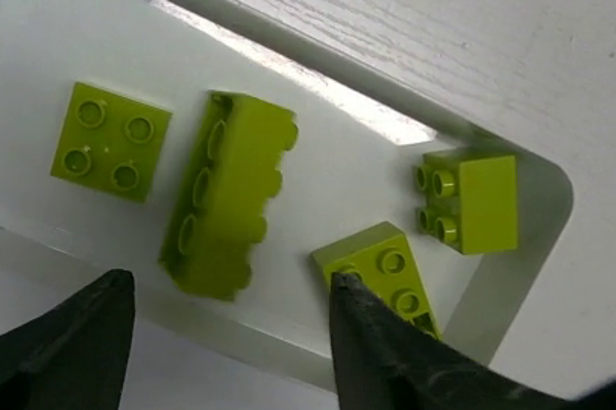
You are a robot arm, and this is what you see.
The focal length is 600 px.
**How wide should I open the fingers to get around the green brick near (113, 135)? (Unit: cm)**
3.1 centimetres

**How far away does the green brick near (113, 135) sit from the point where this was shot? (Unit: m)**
0.191 metres

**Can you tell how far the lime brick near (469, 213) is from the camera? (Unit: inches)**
7.7 inches

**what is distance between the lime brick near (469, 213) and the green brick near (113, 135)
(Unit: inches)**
4.7 inches

